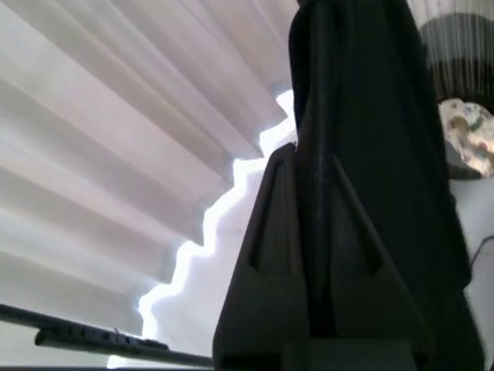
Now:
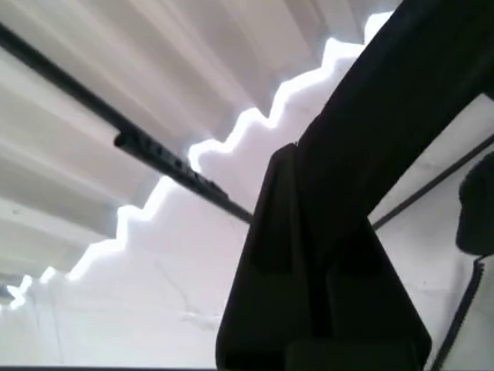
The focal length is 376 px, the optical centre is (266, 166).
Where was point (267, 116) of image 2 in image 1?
[202, 245]
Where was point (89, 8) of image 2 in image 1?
[5, 213]
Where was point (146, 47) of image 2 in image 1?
[68, 226]
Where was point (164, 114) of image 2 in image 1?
[103, 278]
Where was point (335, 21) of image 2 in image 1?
[234, 147]
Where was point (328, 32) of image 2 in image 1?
[231, 157]
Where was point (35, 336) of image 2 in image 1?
out of view
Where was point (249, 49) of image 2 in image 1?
[167, 193]
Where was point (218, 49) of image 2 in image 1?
[137, 204]
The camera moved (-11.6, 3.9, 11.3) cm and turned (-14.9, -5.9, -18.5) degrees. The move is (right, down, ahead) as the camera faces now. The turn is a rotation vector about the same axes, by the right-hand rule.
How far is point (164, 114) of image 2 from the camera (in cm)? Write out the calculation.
Match in image 1: (103, 278)
Lens distortion: small
Without the rotation = (103, 278) rotated by (14.9, 5.9, 18.5) degrees = (140, 129)
Disparity in x = 140 - 164 = -24 px
Pixels from centre = 140 - 266 = -126 px
Depth = (focal length * move right - pixels from centre * move ahead) / disparity = (376 * (-11.6) - (-126) * 11.3) / (-24) = (-4361.6 - (-1423.8)) / (-24) = -2937.8 / (-24) = 122.4 cm
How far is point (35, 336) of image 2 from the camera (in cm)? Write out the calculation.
Match in image 1: out of view, so can't triangulate
Depth by eye ≈ 134.9 cm
